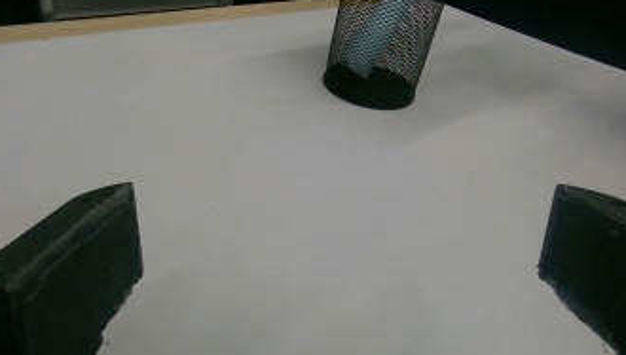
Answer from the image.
### Where along the depth axis is the spot at 393,14, counting from the camera? Reply in plain English.
The spot at 393,14 has a depth from the camera of 29.3 cm.

### Which one is farther, camera-wise: the spot at 114,205 or the spot at 167,262? Reply in plain English.
Given the spot at 114,205 and the spot at 167,262, the farther one from the lens is the spot at 167,262.

### What is the depth value of the spot at 327,33? Reply in plain English.
Seen from the camera, the spot at 327,33 lies at a depth of 47.5 cm.

### From the camera, how far is the spot at 251,185? Reply in plain English.
The camera's distance to the spot at 251,185 comes out to 23.6 cm.

